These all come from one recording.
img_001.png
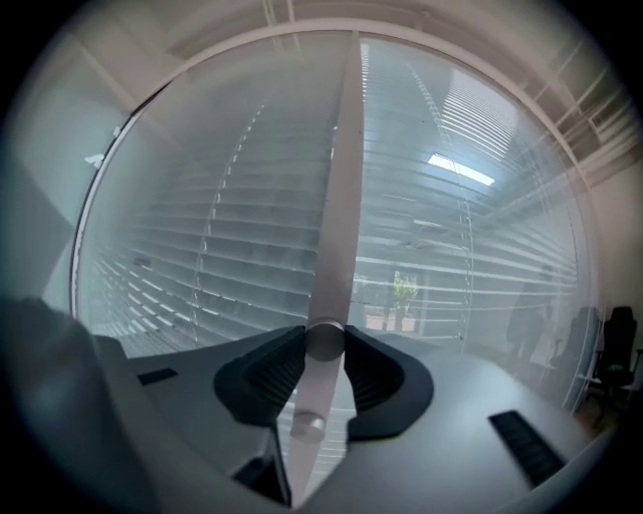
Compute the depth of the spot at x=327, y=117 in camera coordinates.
7.0in
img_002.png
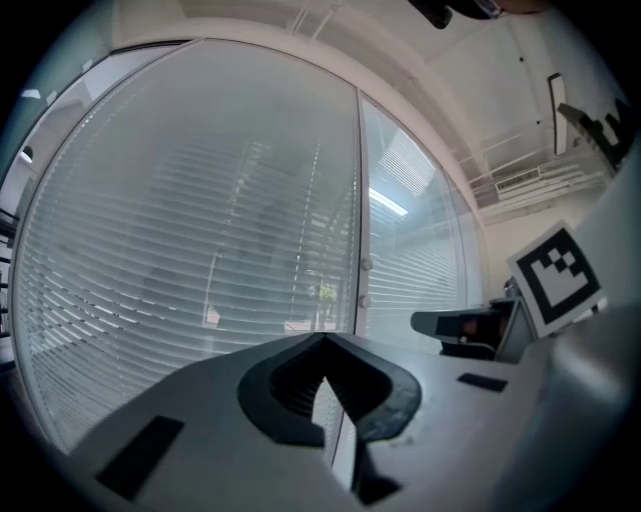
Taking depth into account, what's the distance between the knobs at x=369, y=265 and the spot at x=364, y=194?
9.6in
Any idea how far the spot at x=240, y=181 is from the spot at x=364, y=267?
15.5in
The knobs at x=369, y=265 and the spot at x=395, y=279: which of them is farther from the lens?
the spot at x=395, y=279
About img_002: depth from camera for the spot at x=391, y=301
19.4in
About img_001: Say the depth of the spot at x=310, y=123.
7.1in
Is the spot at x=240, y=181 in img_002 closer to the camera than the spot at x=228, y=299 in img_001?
no
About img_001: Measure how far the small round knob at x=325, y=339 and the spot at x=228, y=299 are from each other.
4.8in
